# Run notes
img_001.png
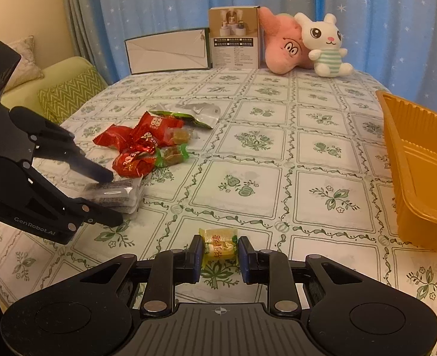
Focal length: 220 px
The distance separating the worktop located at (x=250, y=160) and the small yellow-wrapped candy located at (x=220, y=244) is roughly fourteen centimetres.
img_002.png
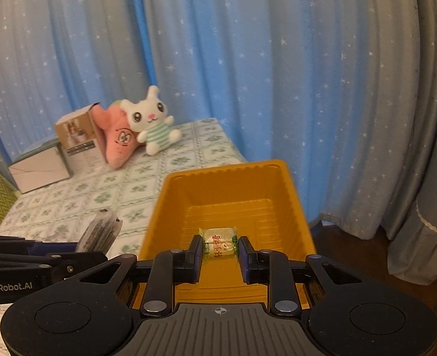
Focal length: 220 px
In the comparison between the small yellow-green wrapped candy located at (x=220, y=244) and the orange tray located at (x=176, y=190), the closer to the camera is the small yellow-green wrapped candy.
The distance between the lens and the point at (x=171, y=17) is fifty-nine centimetres.
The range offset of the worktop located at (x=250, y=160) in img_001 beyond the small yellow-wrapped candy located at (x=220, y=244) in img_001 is twelve centimetres.
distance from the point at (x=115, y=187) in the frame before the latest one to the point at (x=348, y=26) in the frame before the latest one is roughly seventy-nine centimetres
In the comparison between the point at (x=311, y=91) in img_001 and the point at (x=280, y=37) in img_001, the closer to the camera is the point at (x=311, y=91) in img_001.
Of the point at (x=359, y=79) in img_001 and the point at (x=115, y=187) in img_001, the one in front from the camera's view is the point at (x=115, y=187) in img_001.
